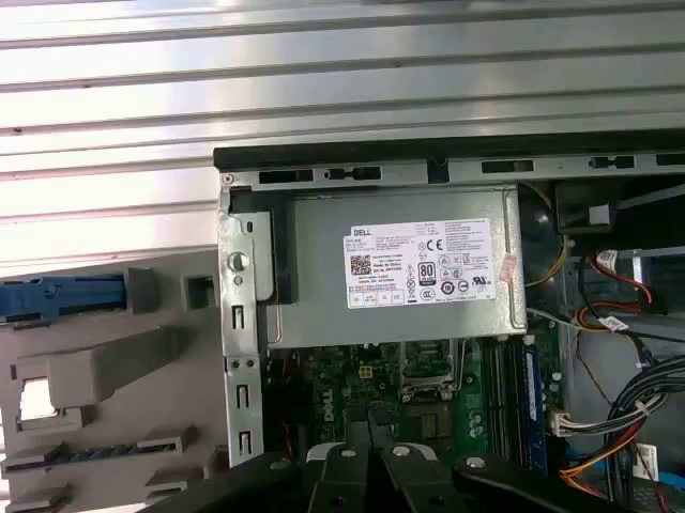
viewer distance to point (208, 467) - 0.330 m
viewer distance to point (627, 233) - 0.278 m
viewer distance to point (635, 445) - 0.318 m
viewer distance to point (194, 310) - 0.368 m
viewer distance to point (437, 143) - 0.211 m
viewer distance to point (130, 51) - 0.384 m
